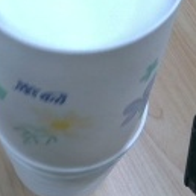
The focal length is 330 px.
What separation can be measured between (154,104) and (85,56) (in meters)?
0.195

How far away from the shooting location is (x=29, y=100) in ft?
0.333

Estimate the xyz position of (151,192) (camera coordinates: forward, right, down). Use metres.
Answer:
(0.244, 0.037, 0.068)

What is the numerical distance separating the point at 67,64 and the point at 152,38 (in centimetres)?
2.3

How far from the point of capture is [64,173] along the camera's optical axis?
15.1cm

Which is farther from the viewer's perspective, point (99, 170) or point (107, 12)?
point (99, 170)

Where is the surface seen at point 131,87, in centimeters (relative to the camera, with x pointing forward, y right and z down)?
(10.4, 1.0, -0.3)

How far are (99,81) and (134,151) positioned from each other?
170 millimetres

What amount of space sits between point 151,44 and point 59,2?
0.027 metres

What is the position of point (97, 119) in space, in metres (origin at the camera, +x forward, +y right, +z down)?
(0.111, 0.000, 0.007)

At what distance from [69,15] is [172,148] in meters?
0.190

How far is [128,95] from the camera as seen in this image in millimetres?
107

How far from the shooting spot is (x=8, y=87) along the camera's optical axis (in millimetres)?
101

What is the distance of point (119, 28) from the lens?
9.2 centimetres

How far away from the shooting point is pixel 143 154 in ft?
0.836

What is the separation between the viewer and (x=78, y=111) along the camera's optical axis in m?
0.104

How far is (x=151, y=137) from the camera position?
261 mm

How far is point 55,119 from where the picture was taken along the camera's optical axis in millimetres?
108
